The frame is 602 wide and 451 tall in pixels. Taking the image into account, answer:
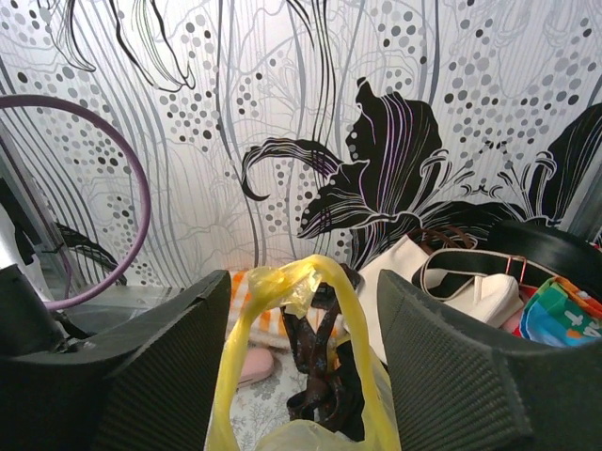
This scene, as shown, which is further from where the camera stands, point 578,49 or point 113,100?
point 113,100

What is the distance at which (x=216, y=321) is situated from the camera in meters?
0.118

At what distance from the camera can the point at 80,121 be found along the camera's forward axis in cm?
63.0

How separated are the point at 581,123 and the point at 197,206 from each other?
676 millimetres

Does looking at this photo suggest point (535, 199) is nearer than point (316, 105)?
No

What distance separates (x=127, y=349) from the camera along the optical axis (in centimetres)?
7.1

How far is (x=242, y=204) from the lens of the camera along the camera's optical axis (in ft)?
2.346

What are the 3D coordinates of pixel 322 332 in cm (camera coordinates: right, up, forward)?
(3.5, -18.1, 65.4)

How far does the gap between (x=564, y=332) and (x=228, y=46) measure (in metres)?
0.630

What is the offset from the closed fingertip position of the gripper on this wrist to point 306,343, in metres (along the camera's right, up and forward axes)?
(0.007, -0.182, 0.500)

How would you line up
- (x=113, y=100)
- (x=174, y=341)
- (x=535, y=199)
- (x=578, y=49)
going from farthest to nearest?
(x=535, y=199), (x=113, y=100), (x=578, y=49), (x=174, y=341)

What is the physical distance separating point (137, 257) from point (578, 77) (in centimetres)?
88.0

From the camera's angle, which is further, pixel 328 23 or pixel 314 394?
pixel 314 394

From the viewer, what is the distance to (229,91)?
57.7cm

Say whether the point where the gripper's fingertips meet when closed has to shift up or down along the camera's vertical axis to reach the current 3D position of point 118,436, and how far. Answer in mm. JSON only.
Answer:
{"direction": "down", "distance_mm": 17}

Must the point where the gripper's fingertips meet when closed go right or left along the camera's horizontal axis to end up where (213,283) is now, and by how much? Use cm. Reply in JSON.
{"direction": "left", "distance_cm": 3.0}

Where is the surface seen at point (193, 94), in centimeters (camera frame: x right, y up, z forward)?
(-17.5, 21.9, 58.4)

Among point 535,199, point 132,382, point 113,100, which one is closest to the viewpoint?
point 132,382

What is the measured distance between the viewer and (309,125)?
60.3 cm

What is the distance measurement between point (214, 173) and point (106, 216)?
0.272m

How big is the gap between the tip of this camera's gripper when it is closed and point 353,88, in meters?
0.479

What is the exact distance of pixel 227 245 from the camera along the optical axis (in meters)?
0.784

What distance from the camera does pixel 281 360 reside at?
0.688 metres

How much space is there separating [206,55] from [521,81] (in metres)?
0.469

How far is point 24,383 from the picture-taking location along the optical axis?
4.3 cm

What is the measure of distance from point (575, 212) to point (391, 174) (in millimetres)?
339

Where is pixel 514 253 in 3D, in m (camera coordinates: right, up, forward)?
(0.326, -0.035, 0.558)
